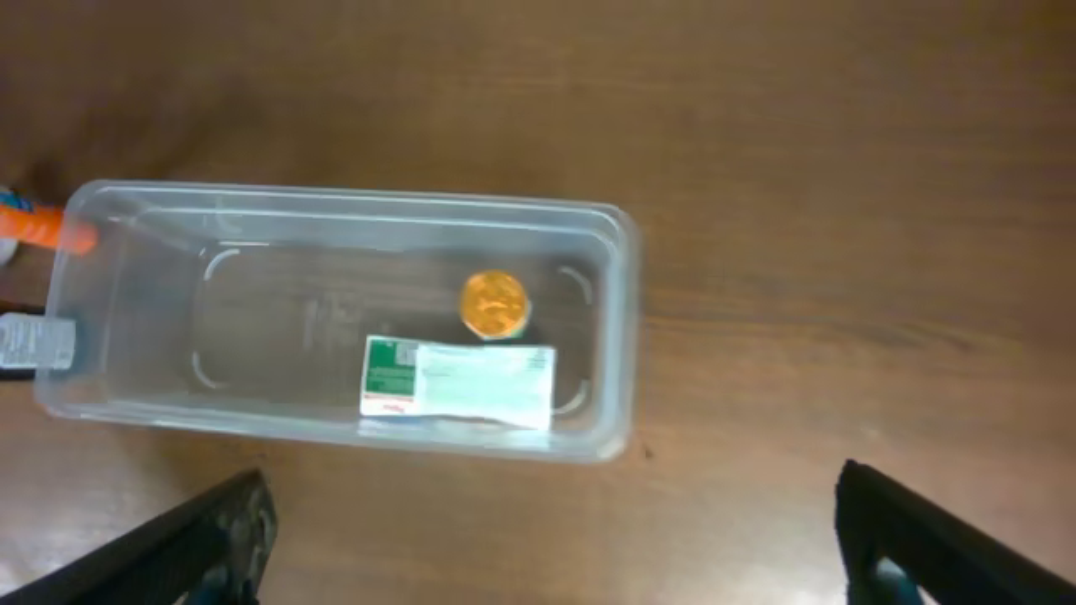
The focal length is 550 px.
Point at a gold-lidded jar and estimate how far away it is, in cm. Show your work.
Pixel: (495, 303)
Endpoints: (459, 305), (530, 305)
Size in pixels = 530 − 459 = 71 px
Actual size ≈ 4.2 cm
Distance = focal length × actual size / size in pixels = 550 × 4.2 / 71 = 32.5 cm
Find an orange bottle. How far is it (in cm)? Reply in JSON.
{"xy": [31, 220], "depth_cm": 36.1}
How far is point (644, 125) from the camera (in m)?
0.399
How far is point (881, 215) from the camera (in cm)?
37.8
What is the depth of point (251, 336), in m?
0.392
